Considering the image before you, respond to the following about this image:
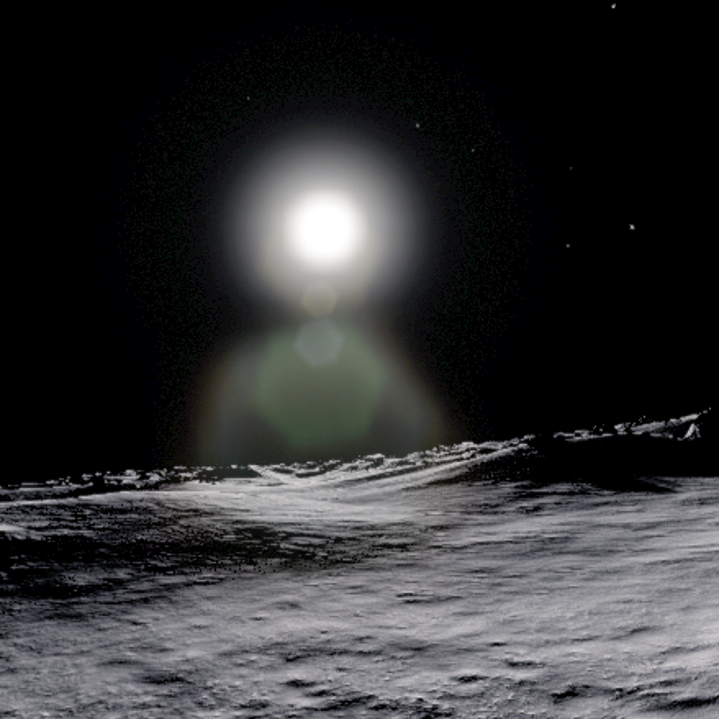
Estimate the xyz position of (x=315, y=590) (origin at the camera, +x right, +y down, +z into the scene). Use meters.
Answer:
(-1.24, 6.03, 14.09)

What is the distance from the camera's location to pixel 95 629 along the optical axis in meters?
12.3

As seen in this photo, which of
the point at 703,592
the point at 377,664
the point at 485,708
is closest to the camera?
the point at 485,708

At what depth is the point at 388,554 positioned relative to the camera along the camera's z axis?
57.7 feet

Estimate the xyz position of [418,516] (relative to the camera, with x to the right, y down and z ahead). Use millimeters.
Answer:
(2415, 6880, 23683)

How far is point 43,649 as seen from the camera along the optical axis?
36.9 ft

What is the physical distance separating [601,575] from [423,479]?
79.1ft

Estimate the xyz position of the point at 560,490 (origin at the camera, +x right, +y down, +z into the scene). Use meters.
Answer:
(9.76, 6.50, 27.35)

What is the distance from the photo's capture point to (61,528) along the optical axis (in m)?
22.7

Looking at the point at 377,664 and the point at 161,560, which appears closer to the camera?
the point at 377,664

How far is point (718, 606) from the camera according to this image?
10.1m

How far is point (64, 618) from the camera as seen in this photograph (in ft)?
43.5

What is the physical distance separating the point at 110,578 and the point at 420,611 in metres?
10.3

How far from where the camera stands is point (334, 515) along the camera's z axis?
2538cm

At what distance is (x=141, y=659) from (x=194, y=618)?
2.29 metres

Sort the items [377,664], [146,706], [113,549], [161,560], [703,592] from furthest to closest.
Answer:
1. [113,549]
2. [161,560]
3. [703,592]
4. [377,664]
5. [146,706]

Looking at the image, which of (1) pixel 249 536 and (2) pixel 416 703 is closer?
(2) pixel 416 703

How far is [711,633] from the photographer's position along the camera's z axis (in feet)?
29.3

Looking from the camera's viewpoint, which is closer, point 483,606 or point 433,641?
point 433,641

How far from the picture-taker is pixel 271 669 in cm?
945

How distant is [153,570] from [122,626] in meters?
4.83

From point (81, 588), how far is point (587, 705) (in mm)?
14207

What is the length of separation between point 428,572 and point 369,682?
6.58 meters
